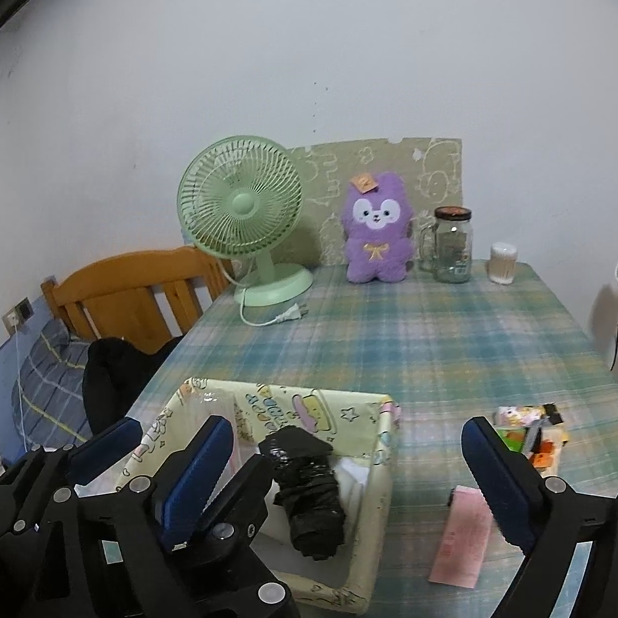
Which side of the green fan, right or left in the camera view, faces away from the purple plush?
Answer: Left
Moving the center of a region of interest from the purple plush over to the green fan, is the horizontal move to the right or left?
Answer: Left
Suppose the arm on whichever side of the frame is closer handles the small white container located at (x=503, y=253). Is that the left-side arm?
Answer: No
